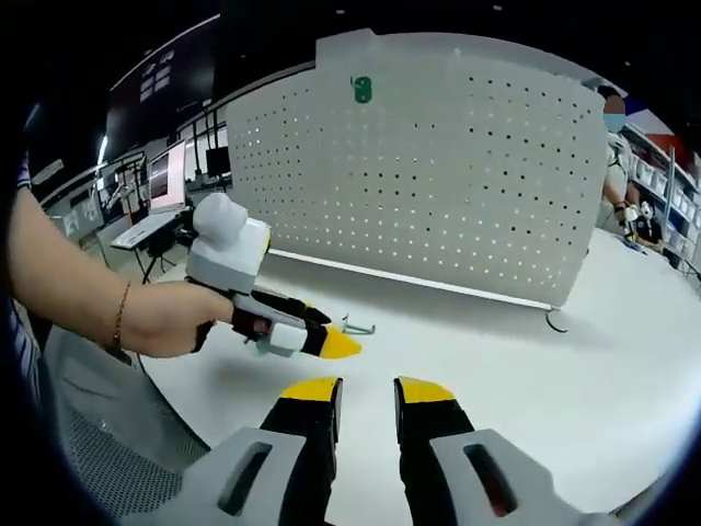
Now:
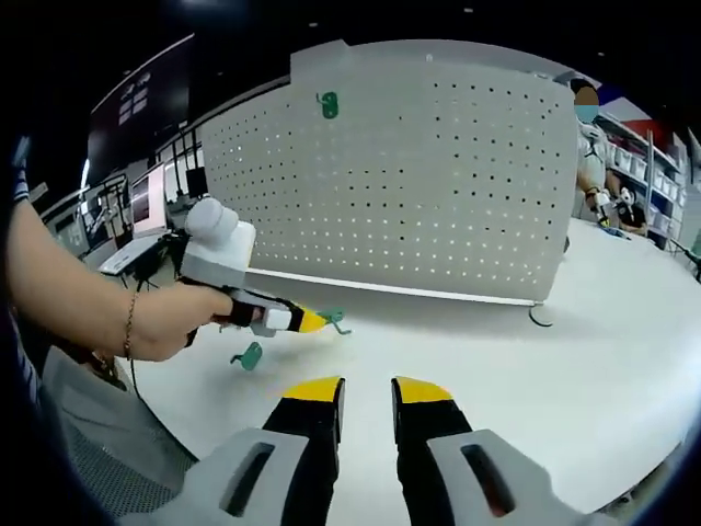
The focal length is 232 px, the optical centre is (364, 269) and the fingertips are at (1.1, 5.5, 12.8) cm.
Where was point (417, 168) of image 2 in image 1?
[447, 160]
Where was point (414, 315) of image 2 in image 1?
[432, 308]
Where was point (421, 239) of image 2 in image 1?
[447, 232]
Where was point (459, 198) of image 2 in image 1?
[488, 195]
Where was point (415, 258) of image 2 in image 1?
[440, 250]
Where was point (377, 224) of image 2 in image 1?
[404, 213]
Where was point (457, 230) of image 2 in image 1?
[483, 227]
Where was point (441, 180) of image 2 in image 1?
[472, 175]
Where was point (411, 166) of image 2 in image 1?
[441, 157]
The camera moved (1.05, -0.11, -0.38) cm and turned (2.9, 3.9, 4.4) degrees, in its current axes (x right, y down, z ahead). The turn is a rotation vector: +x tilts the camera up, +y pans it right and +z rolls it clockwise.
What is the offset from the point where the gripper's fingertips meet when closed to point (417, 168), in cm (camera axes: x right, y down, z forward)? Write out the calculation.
Match in image 1: (447, 160)
Lens distortion: too large to triangulate
Depth by eye ≈ 29.4 cm
Right of the camera ≈ 7.4 cm
Down from the camera ≈ -14.0 cm
Offset = (right, down, depth) − fingertips = (7.4, -14.0, 29.4) − (1.1, 5.5, 12.8) = (6.3, -19.5, 16.6) cm
If I closed now, would that point be between the fingertips? no
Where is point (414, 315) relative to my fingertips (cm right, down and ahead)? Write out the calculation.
Match in image 1: (432, 308)
Lens distortion: small
Without the rotation = (432, 308) rotated by (-2.9, -3.9, -4.4) degrees = (419, 315)
Shift in x = 419 − 414 = 5 px, too small to triangulate
Depth by eye ≈ 34.6 cm
Right of the camera ≈ 7.7 cm
Down from the camera ≈ 7.0 cm
Offset = (right, down, depth) − fingertips = (7.7, 7.0, 34.6) − (1.1, 5.5, 12.8) = (6.6, 1.5, 21.8) cm
If I closed now, would that point be between the fingertips? no
